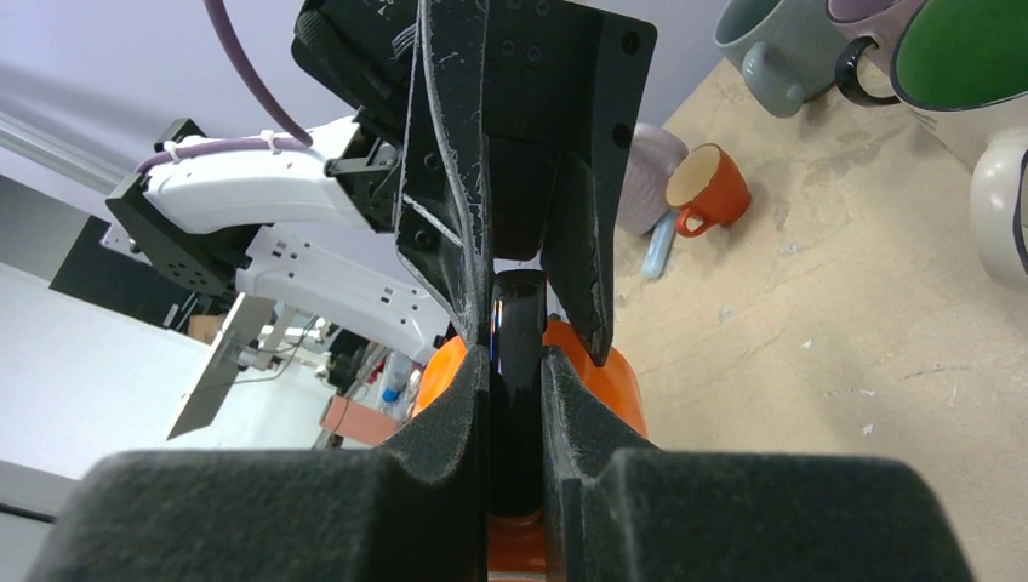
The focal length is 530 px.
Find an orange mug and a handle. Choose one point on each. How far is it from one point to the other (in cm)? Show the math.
Orange mug: at (708, 193), depth ~ 43.7 cm
Handle: at (776, 87), depth ~ 42.8 cm
Difference in the image plane ~ 10.0 cm
Depth difference = 43.7 - 42.8 = 0.9 cm
Straight-line distance = sqrt(difference in the image plane**2 + depth difference**2) = sqrt(10.0**2 + 0.9**2) = 10.0 cm
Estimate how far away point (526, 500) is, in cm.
11.6
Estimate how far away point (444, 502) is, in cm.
5.0
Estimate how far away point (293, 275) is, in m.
0.488
